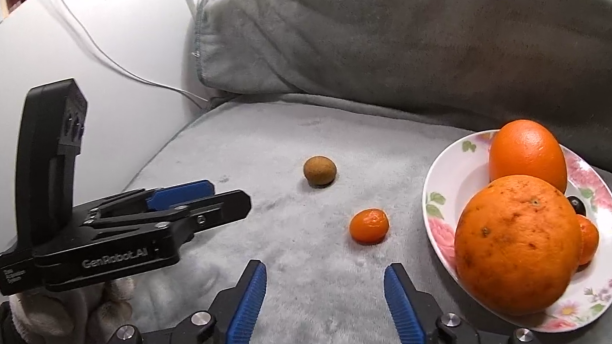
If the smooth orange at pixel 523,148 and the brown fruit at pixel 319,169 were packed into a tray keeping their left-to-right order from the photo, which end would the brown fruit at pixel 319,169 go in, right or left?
Left.
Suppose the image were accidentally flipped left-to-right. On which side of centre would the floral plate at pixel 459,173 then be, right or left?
Left.
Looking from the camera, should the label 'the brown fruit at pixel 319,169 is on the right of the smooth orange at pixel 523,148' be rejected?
Yes.
